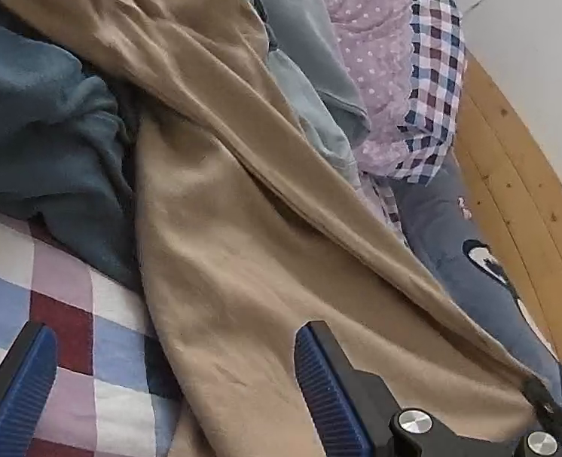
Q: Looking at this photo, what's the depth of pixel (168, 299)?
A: Estimated at 16.7 centimetres.
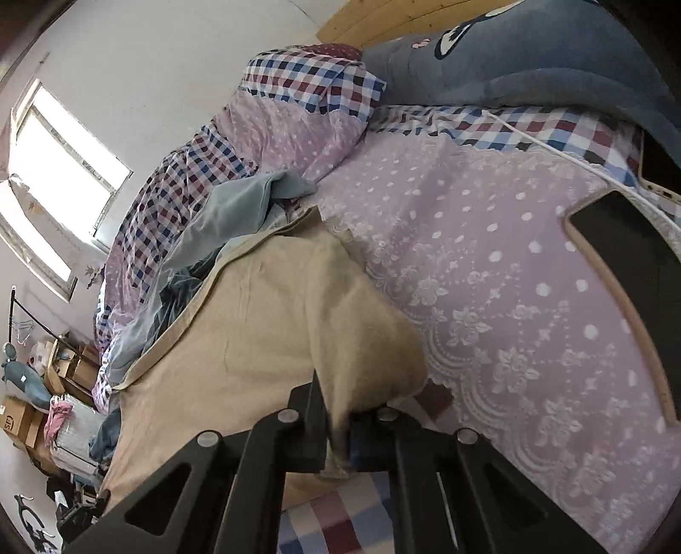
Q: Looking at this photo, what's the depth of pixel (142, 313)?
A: Estimated at 62.5 centimetres.
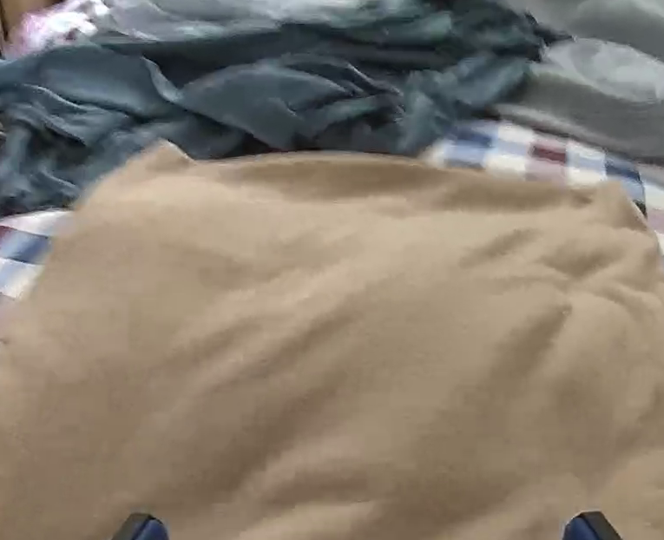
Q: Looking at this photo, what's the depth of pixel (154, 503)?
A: Estimated at 12.5 centimetres.
